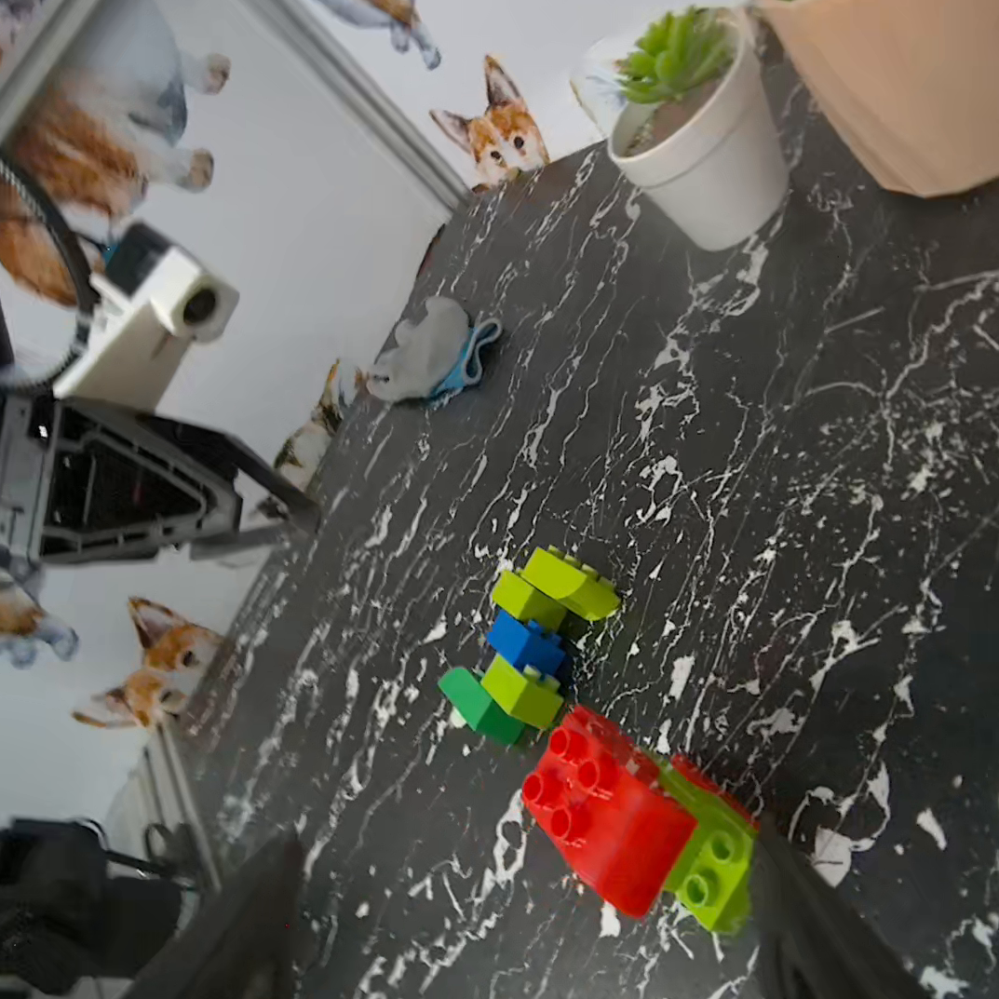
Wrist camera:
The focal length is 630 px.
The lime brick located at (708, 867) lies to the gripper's right.
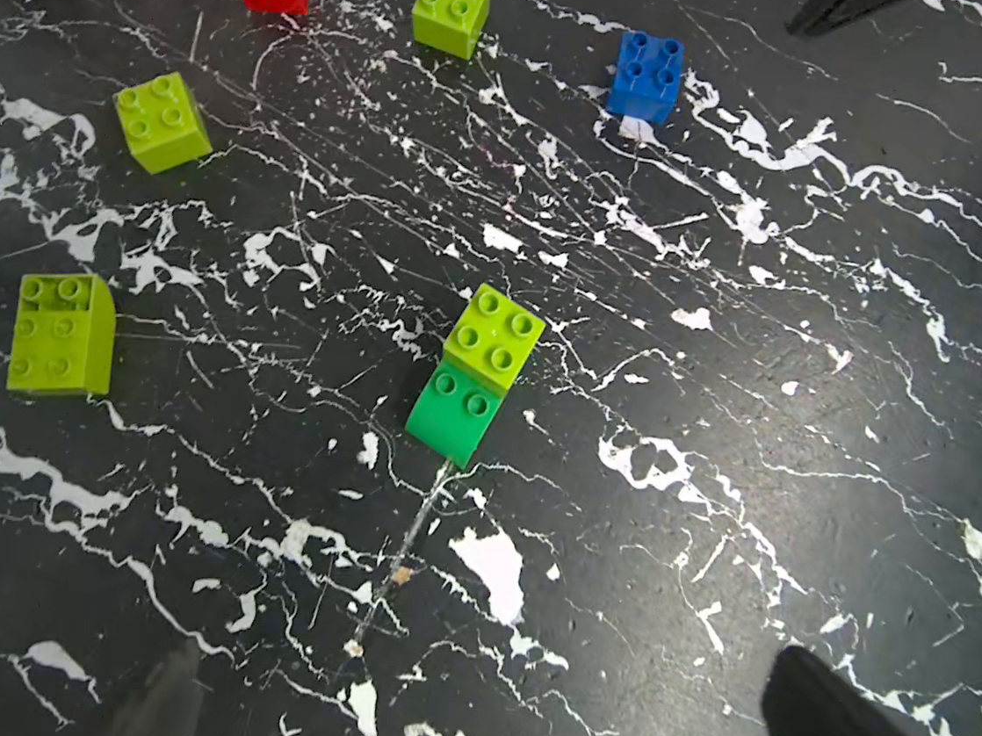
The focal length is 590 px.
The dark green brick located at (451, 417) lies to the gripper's left.
